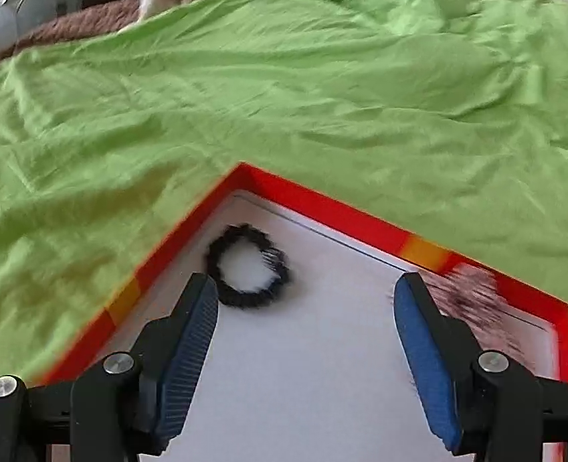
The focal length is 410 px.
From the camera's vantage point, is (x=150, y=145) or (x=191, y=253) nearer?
(x=191, y=253)

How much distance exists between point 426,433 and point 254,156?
0.234m

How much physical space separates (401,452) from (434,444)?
0.067 ft

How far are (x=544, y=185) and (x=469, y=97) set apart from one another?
14.6cm

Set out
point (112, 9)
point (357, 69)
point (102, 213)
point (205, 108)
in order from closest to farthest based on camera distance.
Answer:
point (102, 213)
point (205, 108)
point (357, 69)
point (112, 9)

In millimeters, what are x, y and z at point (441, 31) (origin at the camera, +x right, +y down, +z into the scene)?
(214, -266, 480)

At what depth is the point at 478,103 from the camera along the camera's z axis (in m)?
0.448

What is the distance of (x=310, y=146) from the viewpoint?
0.340 m

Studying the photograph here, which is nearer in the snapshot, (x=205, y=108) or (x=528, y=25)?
(x=205, y=108)

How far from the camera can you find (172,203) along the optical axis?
27.5 centimetres

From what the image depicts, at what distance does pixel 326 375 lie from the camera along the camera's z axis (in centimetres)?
21.3

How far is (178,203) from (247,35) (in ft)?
0.920

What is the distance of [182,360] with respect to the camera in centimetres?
8.5

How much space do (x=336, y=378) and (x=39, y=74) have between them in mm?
374

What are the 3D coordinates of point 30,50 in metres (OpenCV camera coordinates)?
(-0.280, -0.183, 0.353)

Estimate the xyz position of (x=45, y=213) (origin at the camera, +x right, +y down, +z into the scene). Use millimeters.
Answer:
(-153, -7, 231)

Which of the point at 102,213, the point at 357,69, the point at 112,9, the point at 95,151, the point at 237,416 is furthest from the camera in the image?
the point at 112,9

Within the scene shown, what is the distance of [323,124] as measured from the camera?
37.2 centimetres

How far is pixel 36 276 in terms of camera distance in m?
0.206

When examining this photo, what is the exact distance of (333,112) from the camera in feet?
1.303

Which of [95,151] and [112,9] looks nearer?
[95,151]

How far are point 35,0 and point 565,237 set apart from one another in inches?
41.10

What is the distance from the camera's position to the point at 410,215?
0.317m
